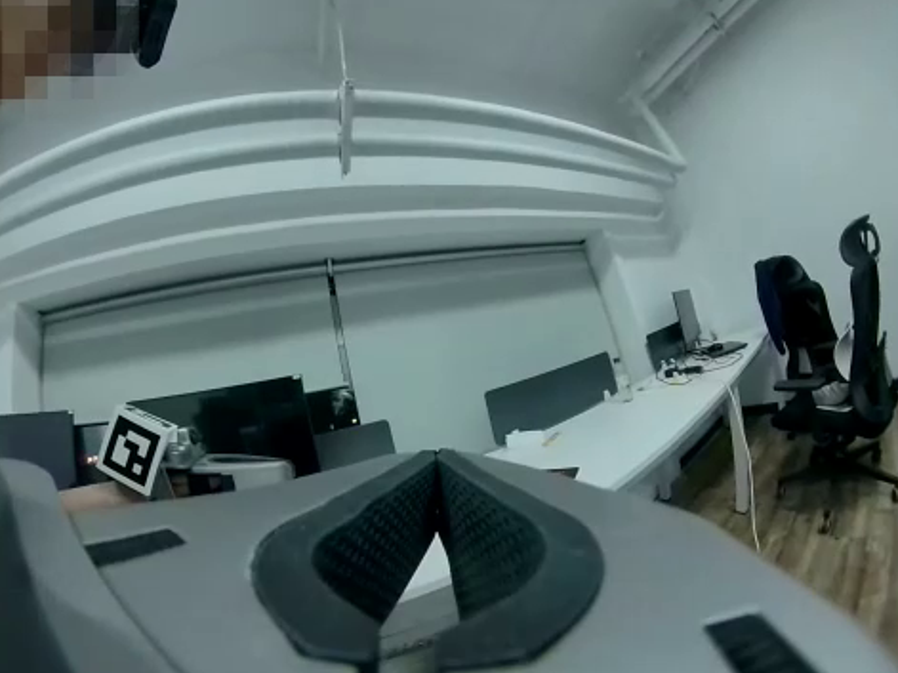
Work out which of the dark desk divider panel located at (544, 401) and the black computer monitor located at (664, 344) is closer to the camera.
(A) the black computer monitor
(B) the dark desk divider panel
B
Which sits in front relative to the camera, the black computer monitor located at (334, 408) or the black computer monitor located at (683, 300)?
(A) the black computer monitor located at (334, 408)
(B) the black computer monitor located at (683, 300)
A
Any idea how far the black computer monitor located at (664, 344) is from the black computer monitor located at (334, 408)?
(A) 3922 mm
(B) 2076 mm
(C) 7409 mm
B
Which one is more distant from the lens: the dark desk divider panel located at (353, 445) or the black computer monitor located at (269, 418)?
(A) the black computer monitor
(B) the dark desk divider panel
B
